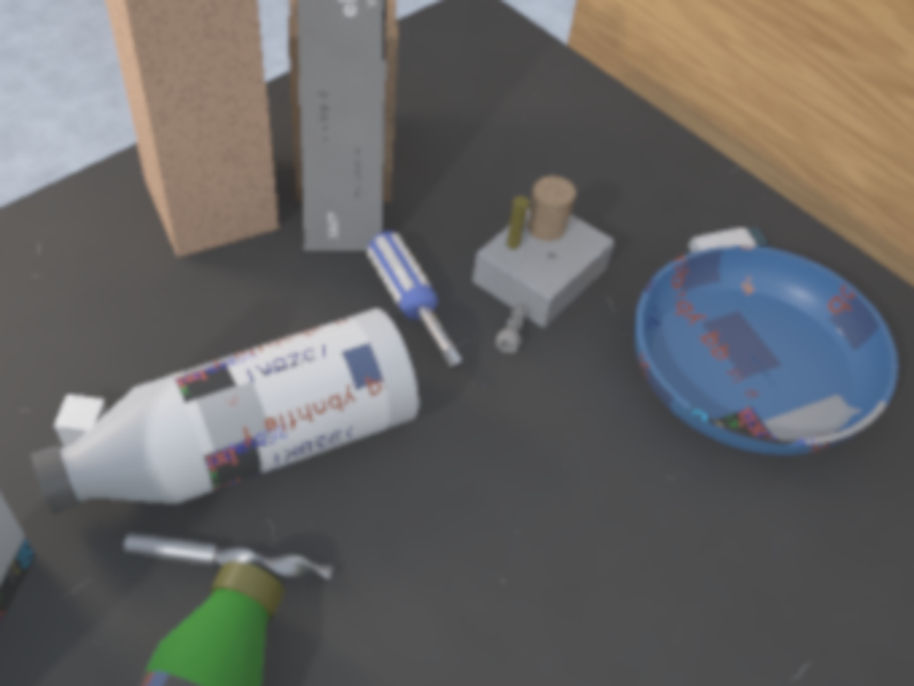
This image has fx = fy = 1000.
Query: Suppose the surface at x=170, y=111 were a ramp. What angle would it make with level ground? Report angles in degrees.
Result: 90°
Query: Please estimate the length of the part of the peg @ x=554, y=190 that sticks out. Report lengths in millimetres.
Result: 27 mm
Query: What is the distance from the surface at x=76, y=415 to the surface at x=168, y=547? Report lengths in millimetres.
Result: 86 mm
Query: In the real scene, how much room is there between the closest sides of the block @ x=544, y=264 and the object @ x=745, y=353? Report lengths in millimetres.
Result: 32 mm
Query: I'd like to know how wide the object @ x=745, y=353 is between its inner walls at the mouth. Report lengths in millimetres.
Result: 128 mm
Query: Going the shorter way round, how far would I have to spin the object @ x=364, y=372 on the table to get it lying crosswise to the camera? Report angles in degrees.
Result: 27°
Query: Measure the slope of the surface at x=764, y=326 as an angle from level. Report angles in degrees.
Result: 0°
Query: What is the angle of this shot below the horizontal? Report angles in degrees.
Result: 51°
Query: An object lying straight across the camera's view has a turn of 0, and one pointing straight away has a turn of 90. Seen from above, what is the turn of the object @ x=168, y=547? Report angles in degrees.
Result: 6°
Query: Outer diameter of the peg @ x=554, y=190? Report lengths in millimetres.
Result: 22 mm
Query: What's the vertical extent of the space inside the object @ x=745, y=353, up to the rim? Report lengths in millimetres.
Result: 22 mm
